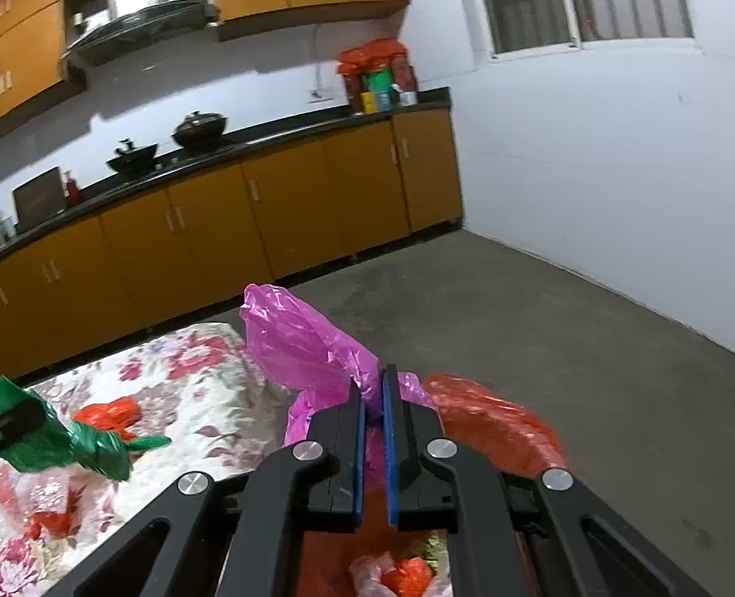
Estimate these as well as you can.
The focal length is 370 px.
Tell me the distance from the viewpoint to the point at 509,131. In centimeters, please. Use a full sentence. In this image, the depth of the point at 509,131 is roughly 153.3 centimeters.
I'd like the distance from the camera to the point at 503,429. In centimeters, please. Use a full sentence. The estimated depth of the point at 503,429 from the camera is 32.9 centimeters.
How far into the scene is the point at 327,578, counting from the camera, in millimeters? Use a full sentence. In this image, the depth of the point at 327,578 is roughly 324 millimeters.
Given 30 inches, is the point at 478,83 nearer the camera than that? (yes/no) no
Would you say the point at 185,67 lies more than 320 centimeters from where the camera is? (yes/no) no
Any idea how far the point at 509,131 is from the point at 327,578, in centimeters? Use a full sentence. Between the point at 509,131 and the point at 327,578, the distance is 178.2 centimeters.
